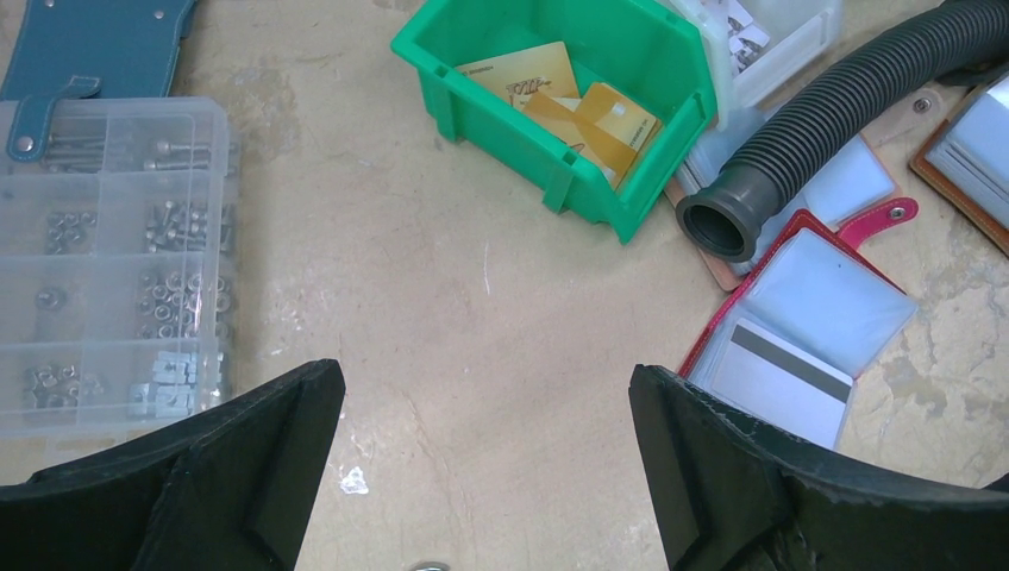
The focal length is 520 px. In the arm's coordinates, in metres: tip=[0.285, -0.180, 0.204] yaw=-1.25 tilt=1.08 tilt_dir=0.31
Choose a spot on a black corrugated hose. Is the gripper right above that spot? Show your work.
Black corrugated hose: pixel (954, 36)
Going straight down, the gripper lands at: (489, 397)
Gap right in the picture: about 0.306 m
Gap up in the picture: about 0.233 m
Picture right, in the arm's axes = (cos(yaw), sin(yaw)) = (cos(-1.25), sin(-1.25)) = (0.315, -0.949)
Picture up, in the arm's axes = (-sin(yaw), cos(yaw)) = (0.949, 0.315)
Move = gap right * picture right + gap up * picture up = 0.306 * (0.315, -0.949) + 0.233 * (0.949, 0.315) = (0.318, -0.217) m
New position = tip + move = (0.285, -0.180) + (0.318, -0.217) = (0.603, -0.397) m
Distance to move = sqrt(0.318^2 + (-0.217)^2) = 0.385 m
Lined up (within 0.02 m)? 0.385 >= 0.02, so no
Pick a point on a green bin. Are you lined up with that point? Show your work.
Green bin: pixel (635, 50)
Going straight down, the gripper lands at: (489, 397)
Gap right in the picture: about 0.095 m
Gap up in the picture: about 0.225 m
Picture right, in the arm's axes = (cos(yaw), sin(yaw)) = (cos(-1.25), sin(-1.25)) = (0.315, -0.949)
Picture up, in the arm's axes = (-sin(yaw), cos(yaw)) = (0.949, 0.315)
Move = gap right * picture right + gap up * picture up = 0.095 * (0.315, -0.949) + 0.225 * (0.949, 0.315) = (0.243, -0.019) m
New position = tip + move = (0.285, -0.180) + (0.243, -0.019) = (0.528, -0.199) m
Distance to move = sqrt(0.243^2 + (-0.019)^2) = 0.244 m
Lined up (within 0.02 m)? 0.244 >= 0.02, so no
